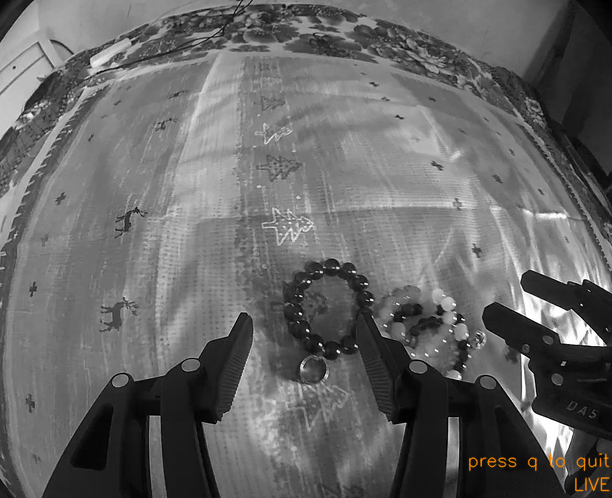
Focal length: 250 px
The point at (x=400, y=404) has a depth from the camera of 6.3 cm.
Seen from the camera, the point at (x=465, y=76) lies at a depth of 54.0 cm.
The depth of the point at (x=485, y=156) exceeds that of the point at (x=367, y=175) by 7.7 cm.
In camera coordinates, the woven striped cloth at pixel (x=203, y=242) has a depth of 18.4 cm.
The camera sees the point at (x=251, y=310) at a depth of 16.4 cm.
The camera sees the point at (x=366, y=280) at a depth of 18.4 cm.
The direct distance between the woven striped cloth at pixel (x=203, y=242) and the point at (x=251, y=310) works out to 6.8 cm.
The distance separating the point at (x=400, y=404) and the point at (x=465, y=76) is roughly 92.4 cm.
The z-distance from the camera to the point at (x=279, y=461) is 11.4 cm.
